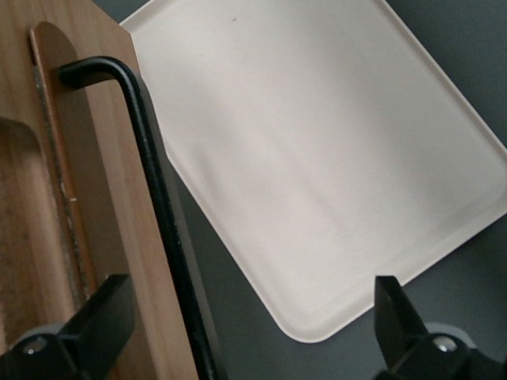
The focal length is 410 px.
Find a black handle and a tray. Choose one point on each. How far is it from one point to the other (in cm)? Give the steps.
Black handle: pixel (157, 195), depth ≈ 16.8 cm
Tray: pixel (323, 130), depth ≈ 41.6 cm
Difference across the image ≈ 10.2 cm
Depth difference = 41.6 - 16.8 = 24.8 cm
Straight-line distance = √(difference across the image² + depth difference²) = √(10.2² + 24.8²) = 26.8 cm
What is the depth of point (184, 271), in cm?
16.2
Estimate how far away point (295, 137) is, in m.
0.42
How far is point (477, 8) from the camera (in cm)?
41.1
